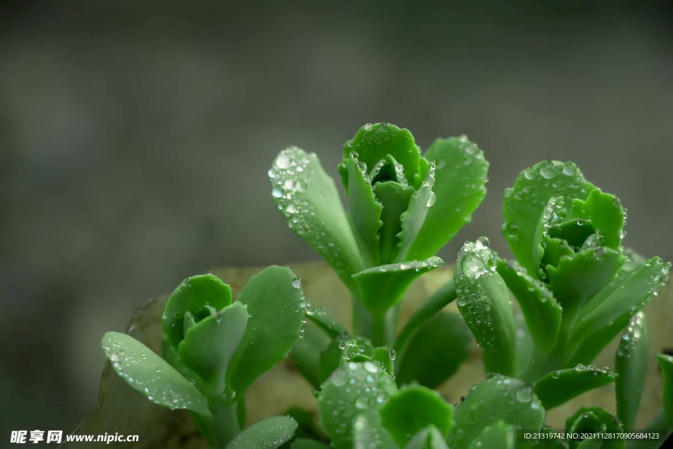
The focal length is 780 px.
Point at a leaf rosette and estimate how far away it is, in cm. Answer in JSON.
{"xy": [382, 212], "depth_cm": 12.5}
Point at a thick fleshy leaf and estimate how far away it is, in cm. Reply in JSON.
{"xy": [315, 210], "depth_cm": 13.4}
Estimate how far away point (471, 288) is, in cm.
11.8
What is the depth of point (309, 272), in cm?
17.1
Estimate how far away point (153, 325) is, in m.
0.147
